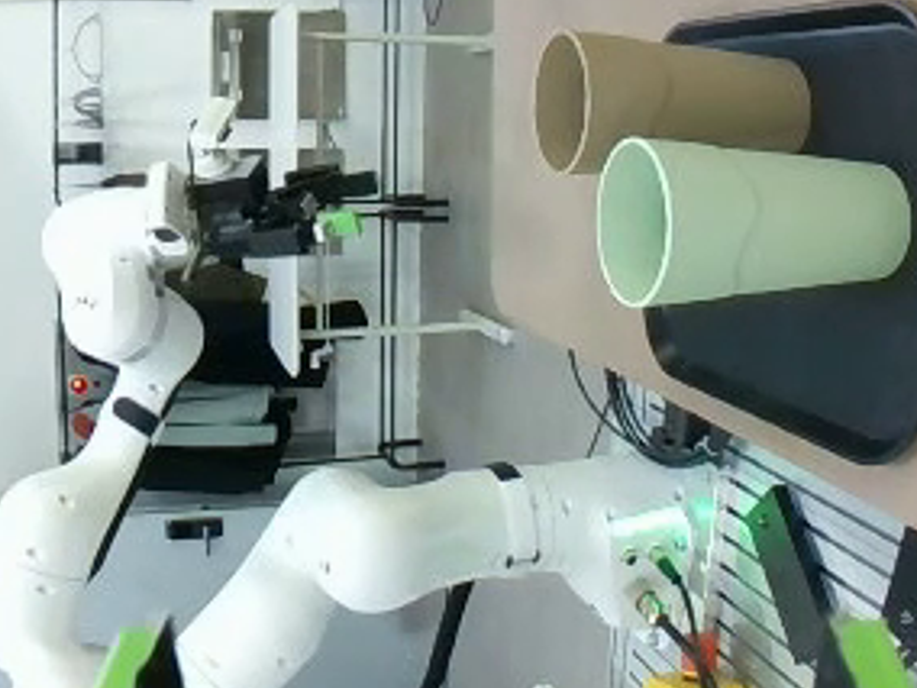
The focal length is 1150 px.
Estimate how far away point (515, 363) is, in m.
3.57
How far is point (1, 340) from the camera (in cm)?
432.3
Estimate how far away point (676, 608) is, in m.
1.10
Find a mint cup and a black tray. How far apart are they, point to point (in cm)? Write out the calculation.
Mint cup: at (699, 221), depth ≈ 55.0 cm
Black tray: at (828, 363), depth ≈ 68.4 cm
Difference in the image plane ≈ 13.8 cm
Depth difference = 68.4 - 55.0 = 13.4 cm
Distance = √(difference in the image plane² + depth difference²) = √(13.8² + 13.4²) = 19.2 cm
